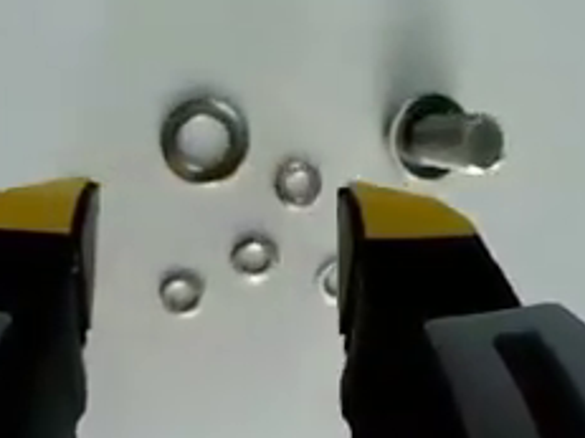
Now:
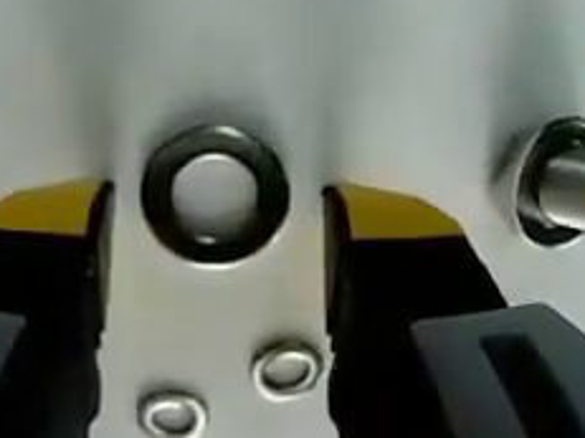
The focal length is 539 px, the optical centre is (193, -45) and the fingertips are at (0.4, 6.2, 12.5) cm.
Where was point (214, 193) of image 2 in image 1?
[202, 139]
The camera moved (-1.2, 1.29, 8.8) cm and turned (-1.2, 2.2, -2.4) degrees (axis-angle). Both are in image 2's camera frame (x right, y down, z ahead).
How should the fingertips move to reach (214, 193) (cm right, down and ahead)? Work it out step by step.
In image 1: (202, 139)
Lens distortion: large, but it has little effect on this depth
Without the rotation = (202, 139) rotated by (1.2, -2.2, 2.4) degrees = (174, 126)
Disparity in y = 126 - 193 = -67 px
Pixels from centre = 126 - (-45) = 171 px
Depth = (focal length * move down - pixels from centre * move ahead) / disparity = (539 * 1.29 - 171 * 8.8) / (-67) = (695.31 - 1504.8) / (-67) = -809.49 / (-67) = 12.1 cm
Right of the camera ~ 0.5 cm
Down from the camera ~ 5.7 cm
From the fingertips = (right, down, depth) - fingertips = (0.5, 5.7, 12.1) - (0.4, 6.2, 12.5) = (0.1, -0.5, -0.4) cm
Between the fingers? yes
